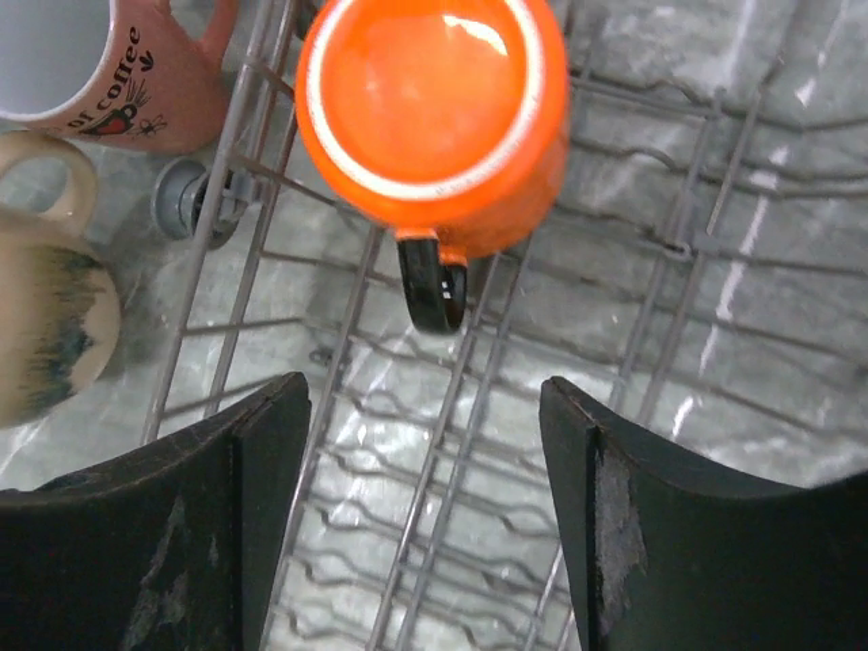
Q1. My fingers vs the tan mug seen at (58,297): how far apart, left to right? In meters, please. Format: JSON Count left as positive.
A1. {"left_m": 0.158}

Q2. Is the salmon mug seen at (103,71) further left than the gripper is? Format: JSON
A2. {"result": true}

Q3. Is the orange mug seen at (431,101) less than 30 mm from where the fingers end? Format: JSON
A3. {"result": false}

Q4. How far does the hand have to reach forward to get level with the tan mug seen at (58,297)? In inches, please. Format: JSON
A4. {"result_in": 2.6}

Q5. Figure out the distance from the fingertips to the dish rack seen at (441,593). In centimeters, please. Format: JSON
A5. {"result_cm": 16.0}

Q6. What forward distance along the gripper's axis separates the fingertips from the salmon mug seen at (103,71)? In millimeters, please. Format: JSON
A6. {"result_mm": 94}

